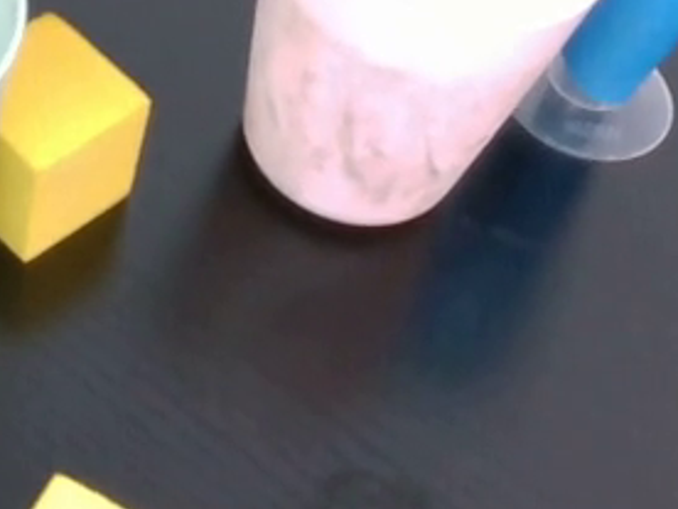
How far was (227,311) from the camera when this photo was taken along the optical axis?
14.75 inches

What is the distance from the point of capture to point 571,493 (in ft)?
1.222

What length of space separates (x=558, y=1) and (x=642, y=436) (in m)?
0.112

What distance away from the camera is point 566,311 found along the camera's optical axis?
0.405m

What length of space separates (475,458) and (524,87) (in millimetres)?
91

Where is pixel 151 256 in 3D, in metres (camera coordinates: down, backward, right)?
(0.001, -0.378, -0.048)

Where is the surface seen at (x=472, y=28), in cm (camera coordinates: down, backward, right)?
(-5.0, -33.2, 2.9)

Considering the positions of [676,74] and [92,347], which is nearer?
[92,347]

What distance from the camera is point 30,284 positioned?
0.363 m

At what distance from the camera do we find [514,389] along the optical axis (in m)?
0.386

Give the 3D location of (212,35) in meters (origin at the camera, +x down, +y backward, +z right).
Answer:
(-0.064, -0.430, -0.037)

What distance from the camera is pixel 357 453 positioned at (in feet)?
1.185

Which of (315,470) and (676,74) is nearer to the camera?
(315,470)

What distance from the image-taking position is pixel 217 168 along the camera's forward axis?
15.81 inches

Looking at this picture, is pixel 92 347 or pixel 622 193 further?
pixel 622 193

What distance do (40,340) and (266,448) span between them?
61mm

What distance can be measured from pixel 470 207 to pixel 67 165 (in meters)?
0.124

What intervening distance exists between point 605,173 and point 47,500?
216mm

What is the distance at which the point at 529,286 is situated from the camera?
1.336 ft

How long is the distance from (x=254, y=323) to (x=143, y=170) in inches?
2.12

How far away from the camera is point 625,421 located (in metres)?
0.390
